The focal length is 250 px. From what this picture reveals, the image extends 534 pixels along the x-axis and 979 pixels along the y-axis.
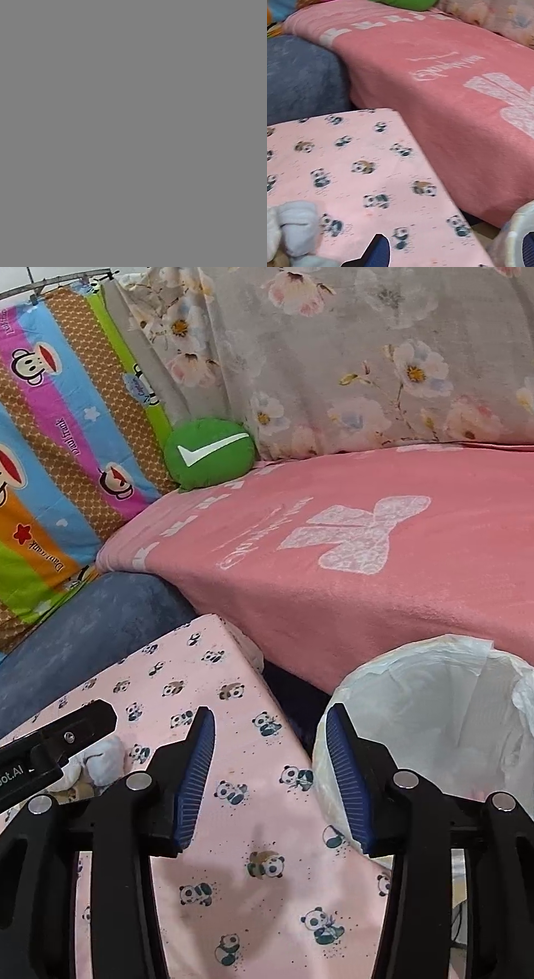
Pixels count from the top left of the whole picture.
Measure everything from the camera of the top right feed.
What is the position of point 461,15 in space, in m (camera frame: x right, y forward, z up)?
(0.265, 1.096, 0.585)

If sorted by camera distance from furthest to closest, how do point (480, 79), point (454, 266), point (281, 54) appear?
point (281, 54) → point (480, 79) → point (454, 266)

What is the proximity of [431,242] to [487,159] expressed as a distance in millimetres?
237

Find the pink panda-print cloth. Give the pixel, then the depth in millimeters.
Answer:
(387, 190), 355 millimeters

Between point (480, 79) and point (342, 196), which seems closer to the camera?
point (342, 196)

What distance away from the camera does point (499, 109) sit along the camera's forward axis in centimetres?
47.9

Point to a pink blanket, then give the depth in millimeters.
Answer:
(531,118), 480 millimeters

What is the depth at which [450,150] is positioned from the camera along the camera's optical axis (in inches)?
20.96

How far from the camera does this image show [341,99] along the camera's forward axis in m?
0.81

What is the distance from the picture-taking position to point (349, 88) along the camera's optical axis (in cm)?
80.3

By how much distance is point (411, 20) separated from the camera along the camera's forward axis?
3.000 feet

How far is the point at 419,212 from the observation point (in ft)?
1.08

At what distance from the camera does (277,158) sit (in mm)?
382

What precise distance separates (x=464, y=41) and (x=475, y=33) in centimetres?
16.6

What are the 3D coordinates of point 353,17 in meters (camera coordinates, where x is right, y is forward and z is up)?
(-0.195, 0.864, 0.437)

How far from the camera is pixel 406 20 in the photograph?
898 mm

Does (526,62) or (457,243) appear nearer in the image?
(457,243)

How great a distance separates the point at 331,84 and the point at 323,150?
1.308 feet

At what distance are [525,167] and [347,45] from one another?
1.892 ft
